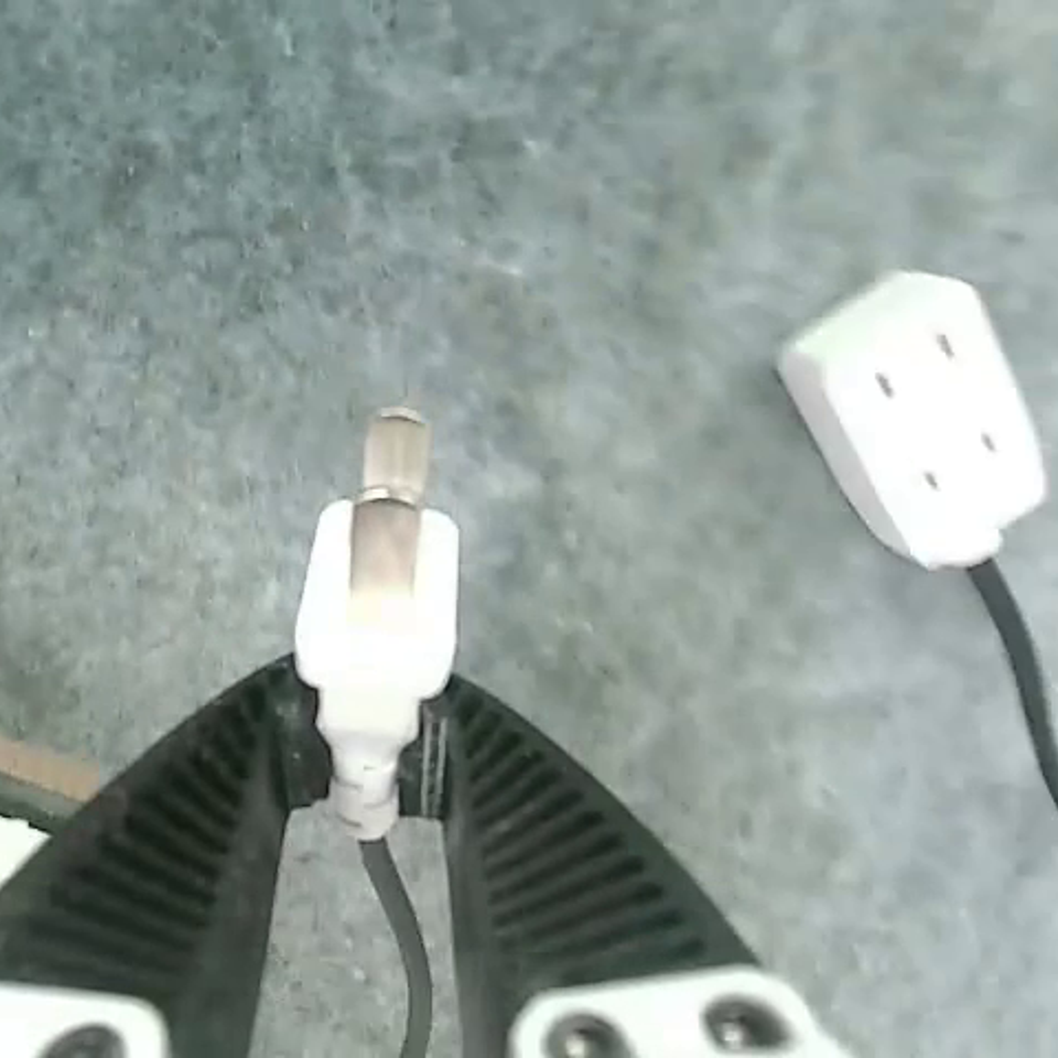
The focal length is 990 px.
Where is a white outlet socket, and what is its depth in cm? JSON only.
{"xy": [915, 419], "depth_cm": 17.7}
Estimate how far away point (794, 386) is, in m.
0.189
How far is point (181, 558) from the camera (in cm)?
18.8
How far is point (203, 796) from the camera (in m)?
0.103
